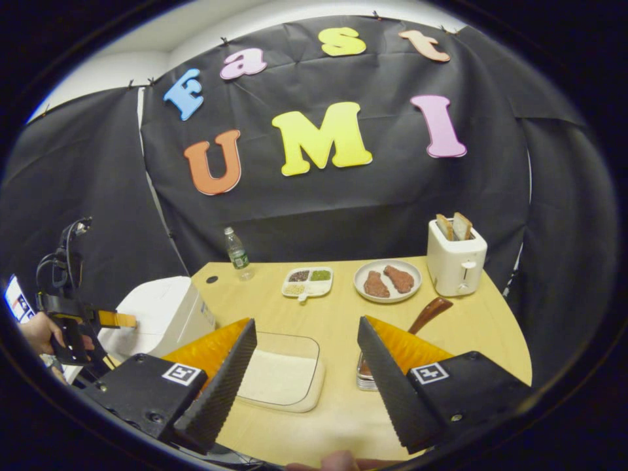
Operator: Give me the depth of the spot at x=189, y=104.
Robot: around 68.7 centimetres
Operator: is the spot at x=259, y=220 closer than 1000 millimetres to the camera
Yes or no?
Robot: yes
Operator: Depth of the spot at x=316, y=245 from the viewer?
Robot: around 83.8 centimetres
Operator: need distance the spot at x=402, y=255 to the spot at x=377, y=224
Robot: around 18.0 centimetres
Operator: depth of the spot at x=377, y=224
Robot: around 75.9 centimetres
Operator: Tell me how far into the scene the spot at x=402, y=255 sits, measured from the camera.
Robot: around 77.6 centimetres
